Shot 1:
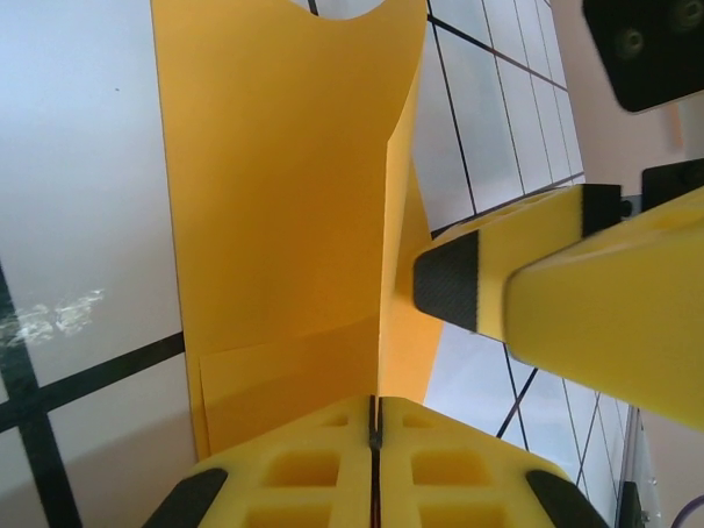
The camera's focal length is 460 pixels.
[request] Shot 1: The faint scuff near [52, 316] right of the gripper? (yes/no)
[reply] No.
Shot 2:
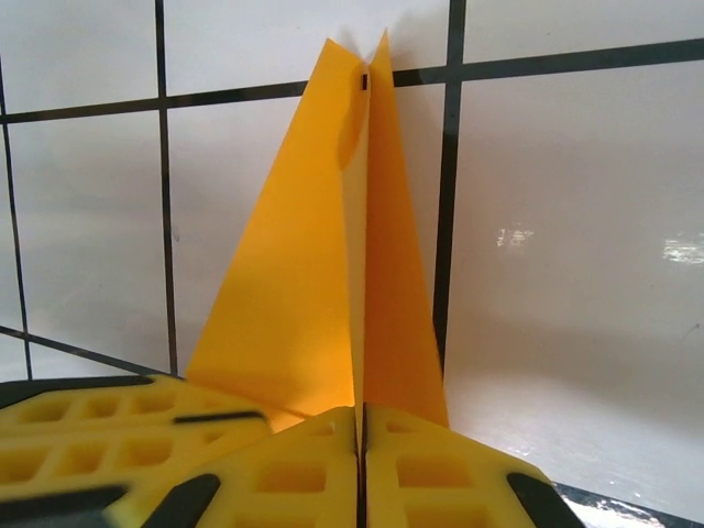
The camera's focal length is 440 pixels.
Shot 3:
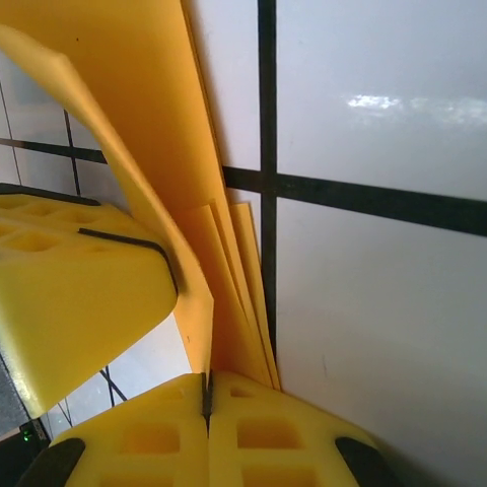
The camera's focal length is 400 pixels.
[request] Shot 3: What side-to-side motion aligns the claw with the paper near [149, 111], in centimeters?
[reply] Around 1.3 cm to the left.
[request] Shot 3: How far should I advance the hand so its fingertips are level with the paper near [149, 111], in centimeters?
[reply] About 2.0 cm.
